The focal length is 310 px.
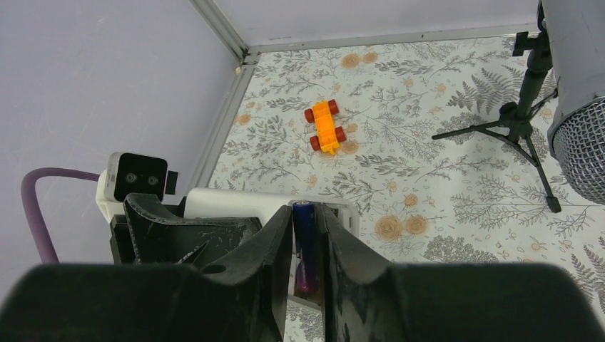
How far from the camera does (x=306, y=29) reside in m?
0.688

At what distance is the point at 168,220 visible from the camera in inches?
7.66

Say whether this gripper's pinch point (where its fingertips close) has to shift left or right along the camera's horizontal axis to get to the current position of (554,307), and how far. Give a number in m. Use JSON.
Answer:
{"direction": "right", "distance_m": 0.026}

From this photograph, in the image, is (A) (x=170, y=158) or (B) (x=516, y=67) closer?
(B) (x=516, y=67)

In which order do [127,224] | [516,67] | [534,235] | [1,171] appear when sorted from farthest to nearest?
[516,67] → [1,171] → [534,235] → [127,224]

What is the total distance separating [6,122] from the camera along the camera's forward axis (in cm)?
42.4

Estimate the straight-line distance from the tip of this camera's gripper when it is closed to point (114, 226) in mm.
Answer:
149

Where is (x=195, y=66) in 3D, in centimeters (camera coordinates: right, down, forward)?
(-24.9, -24.6, 69.9)

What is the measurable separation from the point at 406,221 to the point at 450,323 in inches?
17.99

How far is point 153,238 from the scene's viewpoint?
0.200 metres

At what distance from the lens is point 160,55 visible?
2.026 feet

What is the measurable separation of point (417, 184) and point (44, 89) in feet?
1.911

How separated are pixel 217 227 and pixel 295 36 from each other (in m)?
0.648

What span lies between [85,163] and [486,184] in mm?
640

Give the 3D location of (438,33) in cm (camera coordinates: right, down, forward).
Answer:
(25.2, -26.7, 58.0)

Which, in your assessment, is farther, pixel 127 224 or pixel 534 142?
pixel 534 142

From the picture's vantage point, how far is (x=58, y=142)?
0.482m

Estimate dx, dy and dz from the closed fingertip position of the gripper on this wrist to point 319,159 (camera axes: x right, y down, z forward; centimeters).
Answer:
(2.6, -4.5, 41.5)

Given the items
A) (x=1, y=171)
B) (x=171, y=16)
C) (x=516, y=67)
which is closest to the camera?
(x=1, y=171)

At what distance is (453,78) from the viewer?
1.735 feet

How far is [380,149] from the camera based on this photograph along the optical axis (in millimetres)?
526

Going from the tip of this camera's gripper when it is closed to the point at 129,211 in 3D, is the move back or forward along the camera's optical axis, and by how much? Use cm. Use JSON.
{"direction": "forward", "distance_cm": 6.1}

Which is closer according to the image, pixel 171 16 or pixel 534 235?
pixel 534 235

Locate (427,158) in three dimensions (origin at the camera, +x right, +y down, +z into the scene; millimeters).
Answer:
(194, -25, 489)

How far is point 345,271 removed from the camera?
0.072 m

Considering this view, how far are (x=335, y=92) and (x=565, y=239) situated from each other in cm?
42.9

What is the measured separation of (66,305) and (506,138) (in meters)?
0.522
